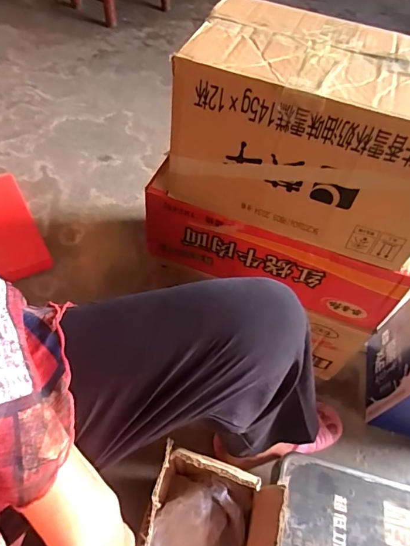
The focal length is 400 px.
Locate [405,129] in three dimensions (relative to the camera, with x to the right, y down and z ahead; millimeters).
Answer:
(195, -141, 383)

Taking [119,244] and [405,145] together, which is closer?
[405,145]

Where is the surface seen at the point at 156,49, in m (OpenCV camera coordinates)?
(-0.191, -0.875, 1.514)

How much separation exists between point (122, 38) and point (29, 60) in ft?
1.24

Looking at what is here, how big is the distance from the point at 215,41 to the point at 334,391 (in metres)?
0.64

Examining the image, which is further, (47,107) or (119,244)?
(47,107)

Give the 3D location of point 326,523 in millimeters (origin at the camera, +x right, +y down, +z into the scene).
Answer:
(167, 342, 577)

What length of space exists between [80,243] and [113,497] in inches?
26.80

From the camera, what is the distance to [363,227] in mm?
486

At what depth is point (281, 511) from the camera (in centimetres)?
46.6

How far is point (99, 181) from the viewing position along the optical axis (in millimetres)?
1064

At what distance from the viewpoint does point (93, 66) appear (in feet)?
4.65

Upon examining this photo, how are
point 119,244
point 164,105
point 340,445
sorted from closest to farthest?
point 340,445, point 119,244, point 164,105

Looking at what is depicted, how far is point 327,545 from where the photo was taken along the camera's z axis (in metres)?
0.56

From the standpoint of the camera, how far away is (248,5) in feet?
1.70

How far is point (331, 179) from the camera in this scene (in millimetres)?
451

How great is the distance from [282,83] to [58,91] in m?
1.14

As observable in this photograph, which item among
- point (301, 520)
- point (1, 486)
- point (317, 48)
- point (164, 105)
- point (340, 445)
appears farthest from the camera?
point (164, 105)

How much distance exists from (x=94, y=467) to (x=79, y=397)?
0.06 m

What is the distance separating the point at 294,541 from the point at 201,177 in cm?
49.9

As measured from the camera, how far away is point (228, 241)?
590 mm

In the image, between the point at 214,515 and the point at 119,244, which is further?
the point at 119,244

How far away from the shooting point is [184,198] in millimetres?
555
